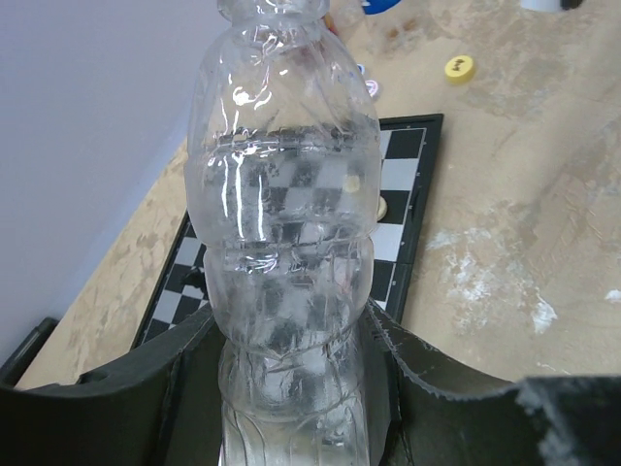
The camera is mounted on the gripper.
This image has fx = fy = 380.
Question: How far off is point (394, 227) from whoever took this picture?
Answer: 347 mm.

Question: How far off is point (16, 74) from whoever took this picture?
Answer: 472 mm.

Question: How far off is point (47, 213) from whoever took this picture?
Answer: 550 mm.

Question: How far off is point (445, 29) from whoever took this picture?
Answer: 442 mm.

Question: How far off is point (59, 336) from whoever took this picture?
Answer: 569 mm.

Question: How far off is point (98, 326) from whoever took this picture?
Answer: 532 mm.

